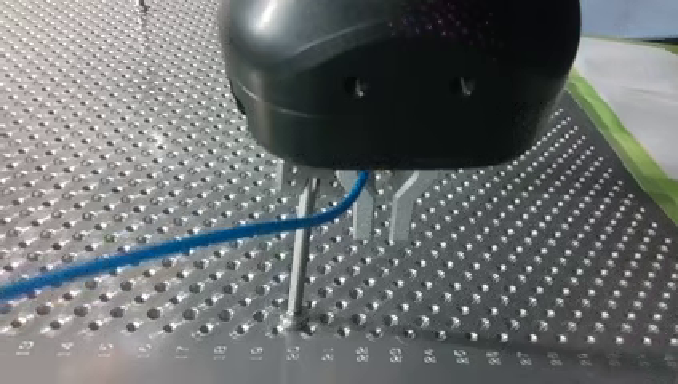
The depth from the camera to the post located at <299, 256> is 25.6 centimeters.
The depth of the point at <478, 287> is 33.7 centimeters.
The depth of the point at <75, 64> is 49.3 centimeters.
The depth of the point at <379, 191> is 40.5 centimeters.
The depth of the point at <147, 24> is 59.6 centimeters.
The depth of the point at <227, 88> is 50.0 centimeters.
